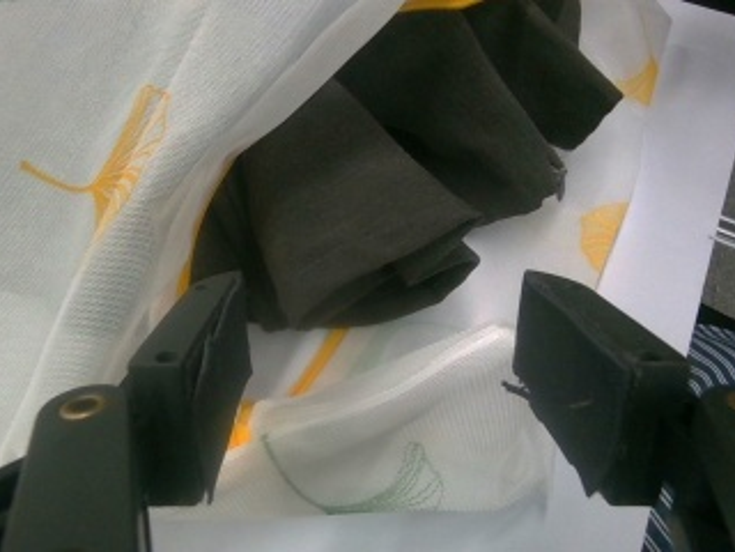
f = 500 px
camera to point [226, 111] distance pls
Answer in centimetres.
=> 12.5 centimetres
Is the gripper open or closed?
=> The gripper is open.
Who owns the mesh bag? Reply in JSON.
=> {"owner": null, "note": "can't tell from the photo"}
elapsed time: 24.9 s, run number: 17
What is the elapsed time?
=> The elapsed time is 24.9 s.
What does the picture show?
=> A gripper's two dark jaws are over a white mesh bag with yellow and green leaf designs, with a crumpled dark cloth at its opening.
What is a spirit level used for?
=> A spirit level is used to check whether a surface is perfectly horizontal or vertical.
